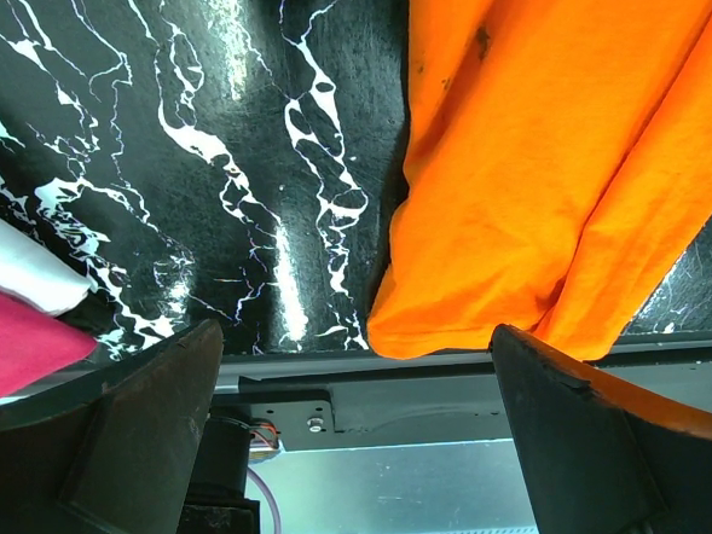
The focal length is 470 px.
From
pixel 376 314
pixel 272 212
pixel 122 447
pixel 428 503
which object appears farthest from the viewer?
pixel 428 503

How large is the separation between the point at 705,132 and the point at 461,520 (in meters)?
0.615

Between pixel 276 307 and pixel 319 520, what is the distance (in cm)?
45.3

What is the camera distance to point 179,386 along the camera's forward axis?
11.4 centimetres

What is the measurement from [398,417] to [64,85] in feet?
1.122

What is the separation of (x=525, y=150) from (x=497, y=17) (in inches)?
2.70

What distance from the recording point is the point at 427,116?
194 millimetres

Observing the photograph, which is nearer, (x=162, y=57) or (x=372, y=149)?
(x=162, y=57)

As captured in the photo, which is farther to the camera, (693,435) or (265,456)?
(265,456)

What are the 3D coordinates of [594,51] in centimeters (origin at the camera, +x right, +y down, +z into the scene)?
(9.6, -8.7, 18.6)

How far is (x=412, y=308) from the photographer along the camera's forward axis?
0.287 m

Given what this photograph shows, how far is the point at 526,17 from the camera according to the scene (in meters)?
0.163

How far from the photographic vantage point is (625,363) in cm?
37.4

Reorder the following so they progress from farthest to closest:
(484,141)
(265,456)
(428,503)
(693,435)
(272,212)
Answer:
1. (428,503)
2. (265,456)
3. (272,212)
4. (484,141)
5. (693,435)

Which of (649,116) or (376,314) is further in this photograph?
(376,314)

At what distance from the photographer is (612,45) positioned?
185mm

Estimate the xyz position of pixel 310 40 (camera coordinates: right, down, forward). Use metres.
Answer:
(-0.018, -0.090, 0.186)

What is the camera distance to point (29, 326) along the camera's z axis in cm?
24.6

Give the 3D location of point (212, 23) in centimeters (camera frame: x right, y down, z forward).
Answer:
(-5.5, -9.4, 18.1)

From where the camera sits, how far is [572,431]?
3.77 inches

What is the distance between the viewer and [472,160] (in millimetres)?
204

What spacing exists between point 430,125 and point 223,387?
0.273 m

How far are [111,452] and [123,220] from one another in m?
0.192
